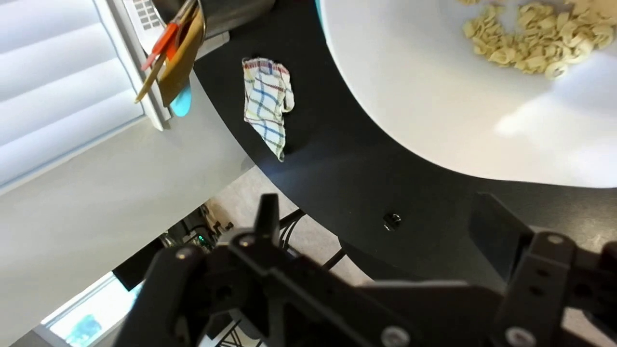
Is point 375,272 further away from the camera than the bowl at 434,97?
Yes.
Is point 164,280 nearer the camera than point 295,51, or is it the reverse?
Point 164,280.
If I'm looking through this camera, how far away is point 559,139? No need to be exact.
Roughly 0.31 m.
